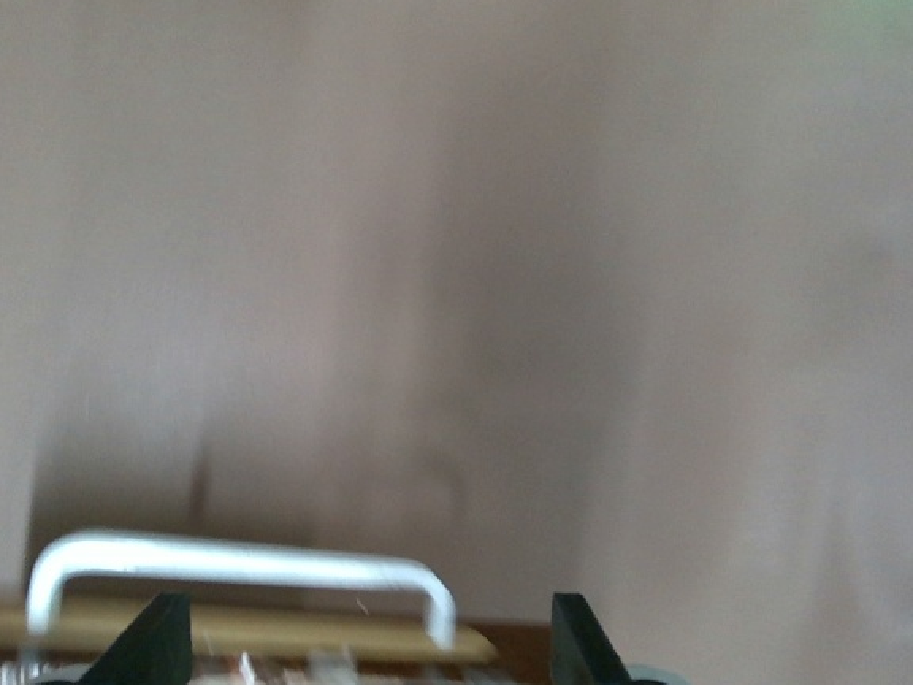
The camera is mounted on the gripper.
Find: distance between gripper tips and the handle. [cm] about 20.0 cm
